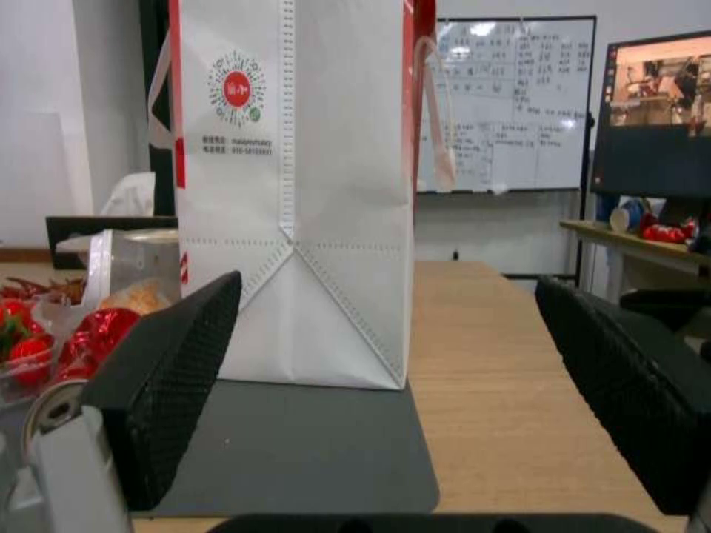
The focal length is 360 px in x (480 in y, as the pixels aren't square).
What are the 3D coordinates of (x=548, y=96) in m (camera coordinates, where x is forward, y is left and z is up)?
(2.473, -1.326, 0.885)

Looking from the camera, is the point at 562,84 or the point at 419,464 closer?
the point at 419,464

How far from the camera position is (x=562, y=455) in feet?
0.81

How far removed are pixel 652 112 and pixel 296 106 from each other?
119.5cm

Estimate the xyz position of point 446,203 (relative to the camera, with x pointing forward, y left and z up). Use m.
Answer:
(2.853, -0.709, 0.375)

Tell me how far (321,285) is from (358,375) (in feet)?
0.22

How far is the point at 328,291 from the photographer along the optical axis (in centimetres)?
30.8

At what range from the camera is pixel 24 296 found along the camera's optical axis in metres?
0.44

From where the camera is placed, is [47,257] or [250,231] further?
[47,257]

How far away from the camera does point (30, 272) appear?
26.75 inches

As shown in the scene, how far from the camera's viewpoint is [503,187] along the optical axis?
256.6 centimetres

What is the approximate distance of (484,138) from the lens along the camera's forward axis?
8.222 ft

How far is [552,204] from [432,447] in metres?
3.08

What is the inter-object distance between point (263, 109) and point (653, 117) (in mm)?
1214

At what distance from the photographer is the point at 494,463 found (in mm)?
241

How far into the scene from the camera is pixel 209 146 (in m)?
0.30

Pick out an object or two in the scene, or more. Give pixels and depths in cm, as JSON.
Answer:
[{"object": "bag", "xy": [296, 192], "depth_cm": 30.0}]

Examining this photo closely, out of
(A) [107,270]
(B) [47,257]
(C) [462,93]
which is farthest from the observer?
(C) [462,93]
